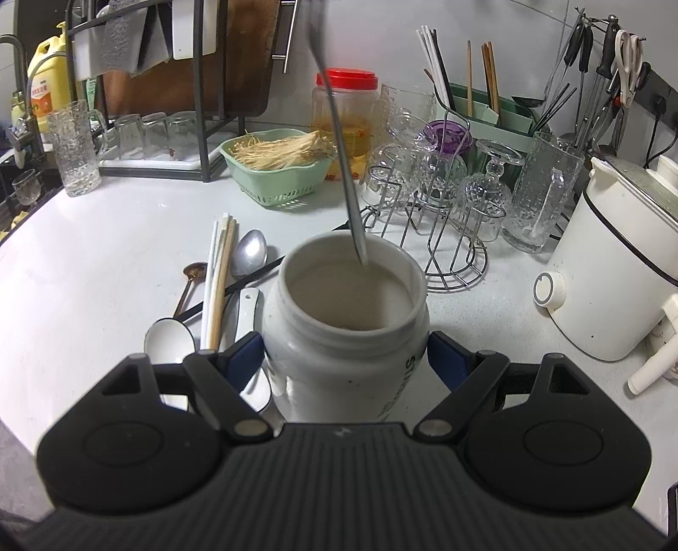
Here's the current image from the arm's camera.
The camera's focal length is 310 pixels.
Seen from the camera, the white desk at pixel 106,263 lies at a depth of 287 mm.
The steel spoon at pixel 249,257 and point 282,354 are 196 mm apart.
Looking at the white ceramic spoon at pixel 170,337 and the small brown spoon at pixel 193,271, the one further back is the small brown spoon.
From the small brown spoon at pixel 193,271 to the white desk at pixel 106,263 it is 122 mm.
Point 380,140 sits 432 mm from the camera.
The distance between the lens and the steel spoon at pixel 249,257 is 294 mm.
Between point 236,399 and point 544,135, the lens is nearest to point 236,399.
